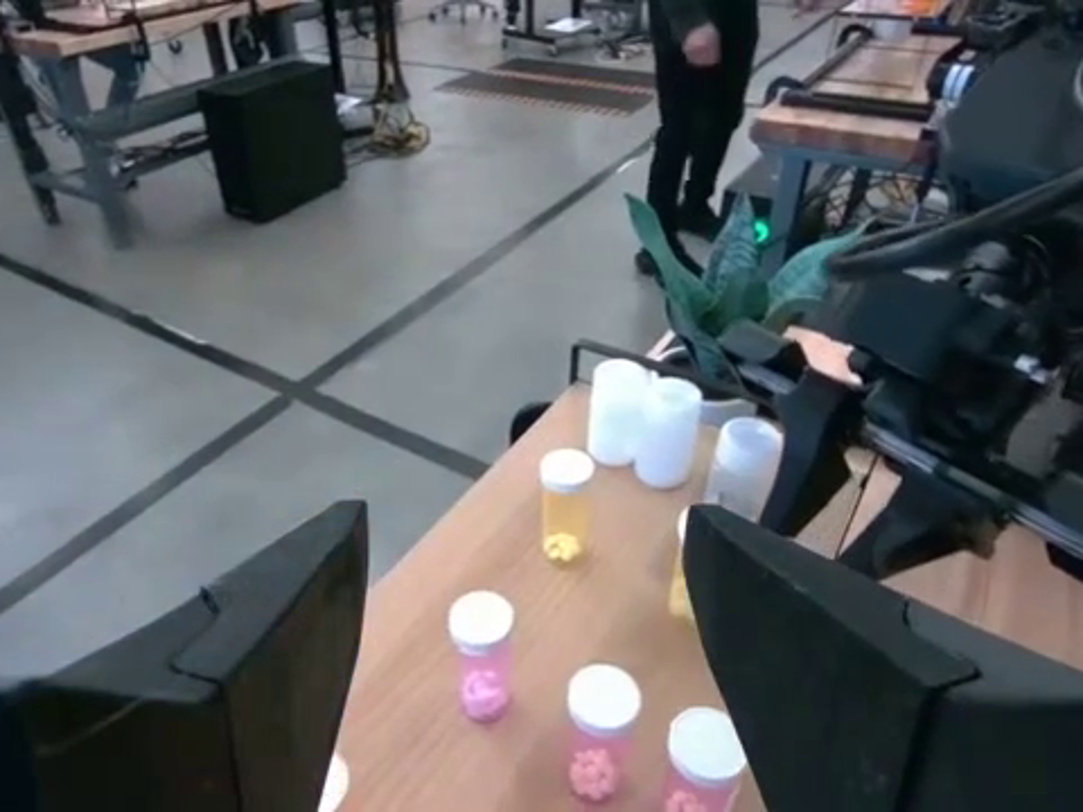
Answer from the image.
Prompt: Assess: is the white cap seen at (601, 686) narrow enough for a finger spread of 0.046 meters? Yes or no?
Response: yes

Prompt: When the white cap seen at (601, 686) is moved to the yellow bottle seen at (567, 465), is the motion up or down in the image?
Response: up

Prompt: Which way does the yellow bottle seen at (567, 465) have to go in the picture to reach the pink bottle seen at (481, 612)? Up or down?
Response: down

